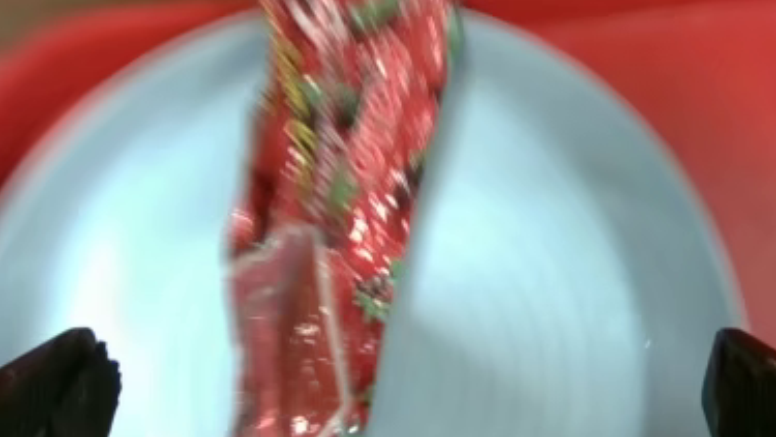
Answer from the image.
> Panning which way, left or right, would carry the plate at 568,299 out of view before it ever reaches the centre?
left
> If I push the plate at 568,299 from its right side, will it move toward the centre or away from the centre of the photo?
toward the centre
